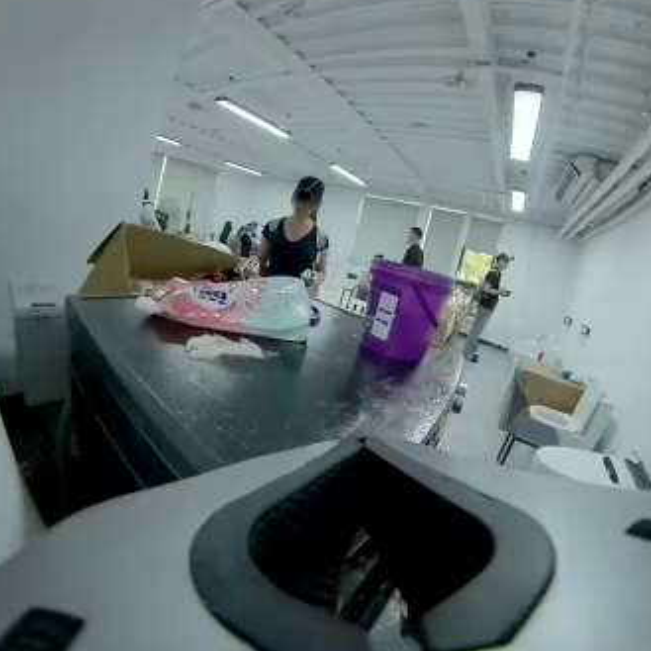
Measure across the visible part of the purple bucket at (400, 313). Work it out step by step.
Physical span ~ 13.2 cm
Edges: (369, 305), (439, 324)
Span in the image = sqrt((439 - 369)**2 + (324 - 305)**2) = 73 px
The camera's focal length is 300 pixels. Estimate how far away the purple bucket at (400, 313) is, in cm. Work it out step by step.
Distance from the camera = focal length * physical span / span in the image = 300 * 13.2 / 73 = 54.2 cm
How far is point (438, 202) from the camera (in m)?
4.182
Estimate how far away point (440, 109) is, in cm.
271.8
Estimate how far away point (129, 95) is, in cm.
99.3
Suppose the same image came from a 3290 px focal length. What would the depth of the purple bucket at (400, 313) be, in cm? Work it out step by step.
Distance from the camera = focal length * physical span / span in the image = 3290 * 13.2 / 73 = 594.9 cm
